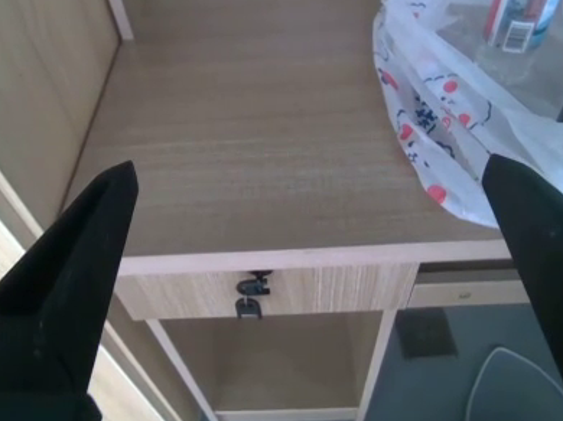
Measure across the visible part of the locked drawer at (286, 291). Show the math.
True size ≈ 27.8 cm
Edges: (120, 298), (410, 287)
Apparent size = √((410 − 120)² + (298 − 287)²) = 290 px
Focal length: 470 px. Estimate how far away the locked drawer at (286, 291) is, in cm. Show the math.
Depth = focal length × true size / apparent size = 470 × 27.8 / 290 = 45.1 cm
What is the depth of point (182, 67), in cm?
52.4
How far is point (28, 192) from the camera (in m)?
0.367
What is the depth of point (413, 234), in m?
0.374
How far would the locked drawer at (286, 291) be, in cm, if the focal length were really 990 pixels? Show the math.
Depth = focal length × true size / apparent size = 990 × 27.8 / 290 = 94.9 cm
